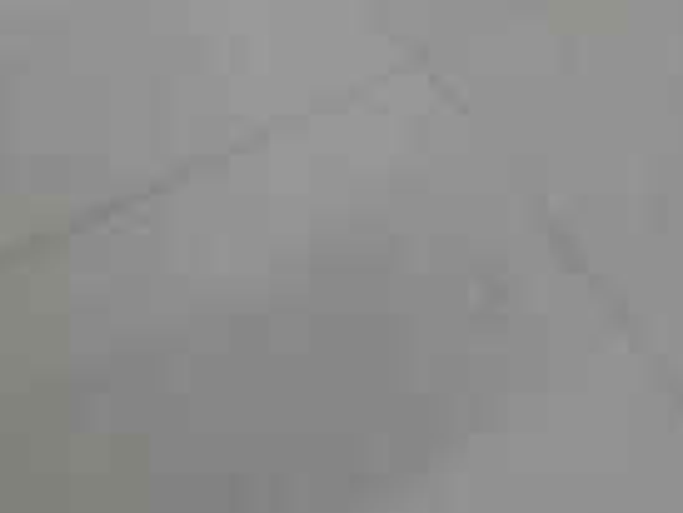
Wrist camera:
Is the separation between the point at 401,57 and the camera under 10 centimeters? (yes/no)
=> no
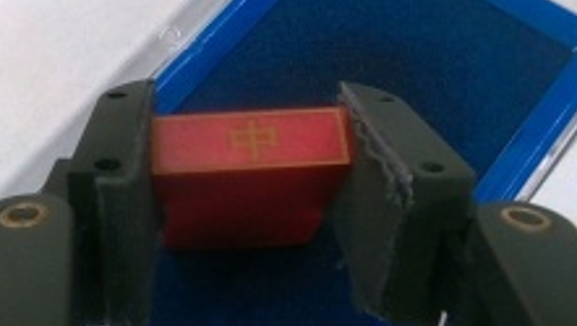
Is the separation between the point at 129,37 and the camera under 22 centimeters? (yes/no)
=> yes
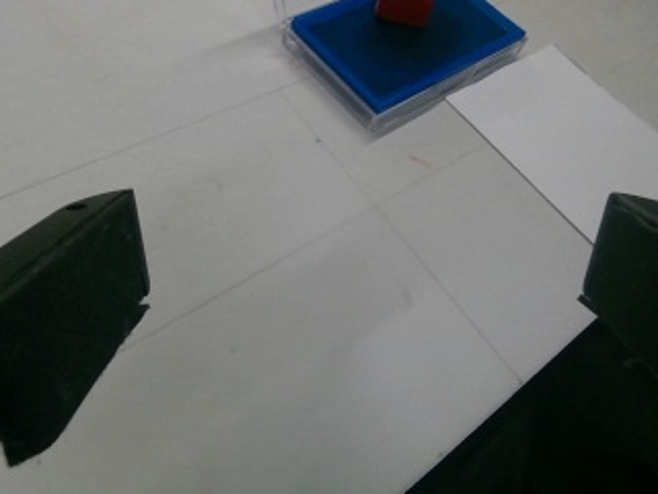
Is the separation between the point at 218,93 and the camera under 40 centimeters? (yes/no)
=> yes
